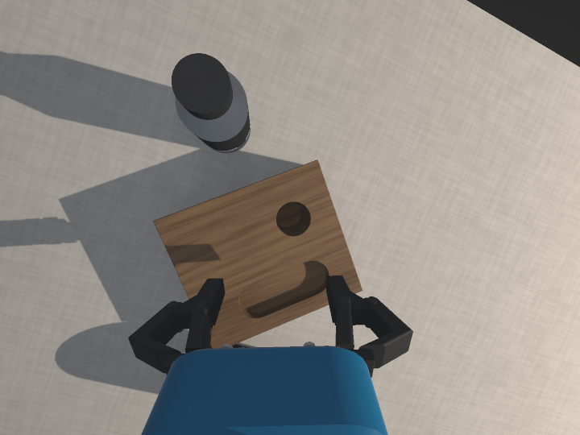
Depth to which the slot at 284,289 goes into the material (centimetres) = 1.0
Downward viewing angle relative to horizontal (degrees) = 80
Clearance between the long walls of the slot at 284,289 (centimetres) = 3.0
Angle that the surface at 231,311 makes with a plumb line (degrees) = 90
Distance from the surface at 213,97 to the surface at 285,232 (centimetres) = 11.6
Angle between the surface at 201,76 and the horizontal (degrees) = 0
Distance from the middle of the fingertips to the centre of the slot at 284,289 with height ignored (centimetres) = 2.3
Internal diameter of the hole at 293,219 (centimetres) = 2.8
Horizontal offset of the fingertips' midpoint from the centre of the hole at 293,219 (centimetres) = 4.1
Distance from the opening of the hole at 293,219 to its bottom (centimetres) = 4.6
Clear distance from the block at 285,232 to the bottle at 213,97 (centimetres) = 3.4
